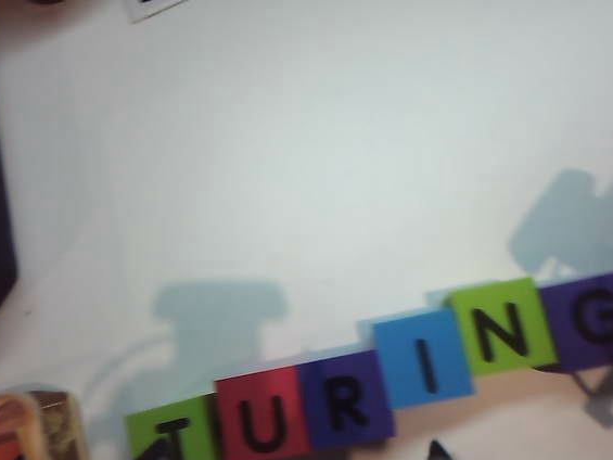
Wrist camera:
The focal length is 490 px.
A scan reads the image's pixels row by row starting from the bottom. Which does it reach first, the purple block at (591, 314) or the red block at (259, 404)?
the red block

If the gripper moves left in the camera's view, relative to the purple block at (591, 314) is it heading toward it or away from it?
away from it

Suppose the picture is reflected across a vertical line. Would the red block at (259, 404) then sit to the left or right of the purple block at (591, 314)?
right

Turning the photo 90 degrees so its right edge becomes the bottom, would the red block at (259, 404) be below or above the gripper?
above

